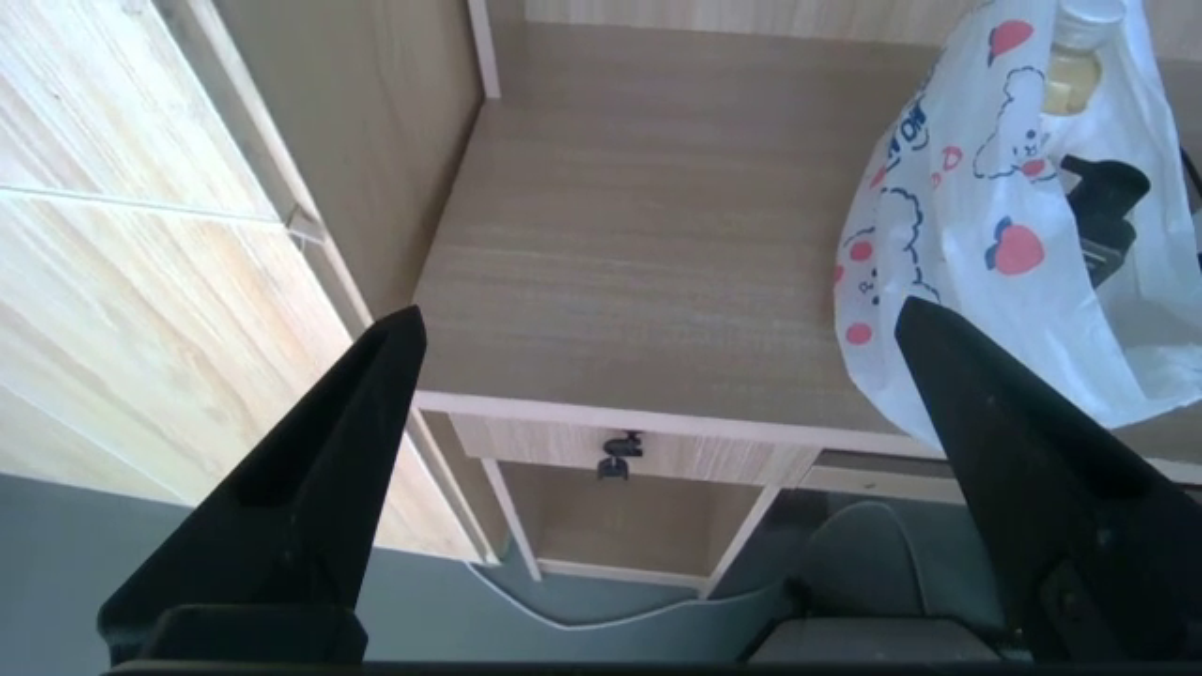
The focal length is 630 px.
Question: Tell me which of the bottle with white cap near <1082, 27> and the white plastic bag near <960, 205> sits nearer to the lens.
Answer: white plastic bag

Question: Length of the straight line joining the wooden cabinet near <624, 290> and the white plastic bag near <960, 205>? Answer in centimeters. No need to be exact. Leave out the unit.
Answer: 23

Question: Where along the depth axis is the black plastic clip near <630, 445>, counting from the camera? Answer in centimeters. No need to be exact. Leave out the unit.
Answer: 46

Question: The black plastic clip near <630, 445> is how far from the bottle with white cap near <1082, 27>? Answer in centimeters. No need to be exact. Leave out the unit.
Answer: 44

